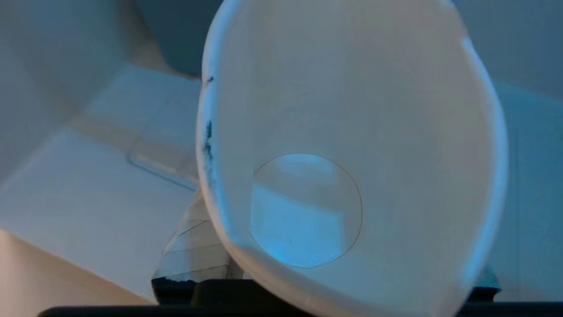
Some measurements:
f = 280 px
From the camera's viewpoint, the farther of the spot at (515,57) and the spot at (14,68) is the spot at (515,57).
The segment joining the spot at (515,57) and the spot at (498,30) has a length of two centimetres.
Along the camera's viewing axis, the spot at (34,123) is nineteen centimetres out.
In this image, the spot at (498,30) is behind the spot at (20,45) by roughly three centimetres.
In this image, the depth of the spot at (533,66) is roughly twenty centimetres.
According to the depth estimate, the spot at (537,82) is twenty centimetres from the camera.
